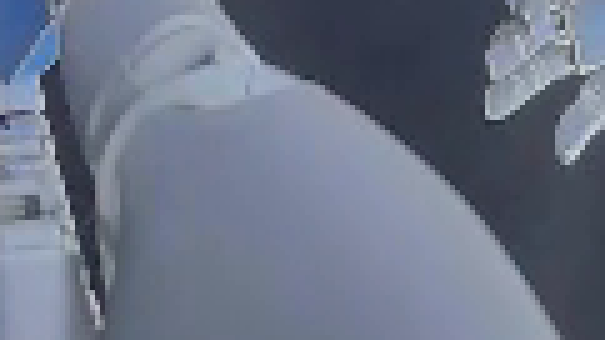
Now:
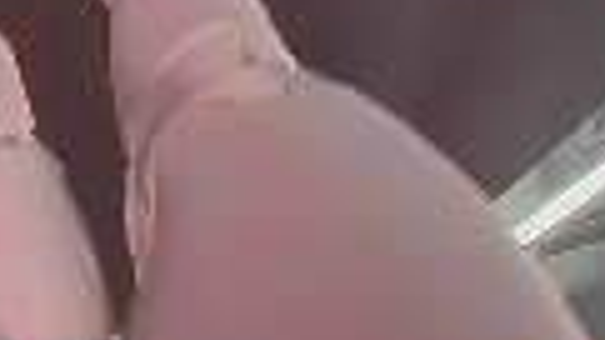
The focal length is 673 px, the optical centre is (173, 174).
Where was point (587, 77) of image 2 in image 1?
out of view
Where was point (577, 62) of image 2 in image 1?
out of view
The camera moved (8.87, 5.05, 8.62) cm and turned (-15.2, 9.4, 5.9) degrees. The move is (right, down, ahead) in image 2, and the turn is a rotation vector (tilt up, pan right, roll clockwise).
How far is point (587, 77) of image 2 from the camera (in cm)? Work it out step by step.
Same point in image 1: out of view, so can't triangulate
Depth ≈ 121.4 cm
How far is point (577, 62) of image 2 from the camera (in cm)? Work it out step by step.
Same point in image 1: out of view, so can't triangulate
Depth ≈ 119.7 cm
